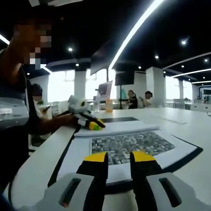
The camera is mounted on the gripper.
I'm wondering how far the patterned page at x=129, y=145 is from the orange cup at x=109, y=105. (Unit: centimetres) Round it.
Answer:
64 centimetres
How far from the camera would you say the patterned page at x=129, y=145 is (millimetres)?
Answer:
207 millimetres
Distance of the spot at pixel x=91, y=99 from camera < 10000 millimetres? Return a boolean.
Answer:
true
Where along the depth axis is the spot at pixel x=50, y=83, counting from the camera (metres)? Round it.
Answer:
4.53 metres
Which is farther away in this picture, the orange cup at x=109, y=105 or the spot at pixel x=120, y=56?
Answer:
the spot at pixel x=120, y=56
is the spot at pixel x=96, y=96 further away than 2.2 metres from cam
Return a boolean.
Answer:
false
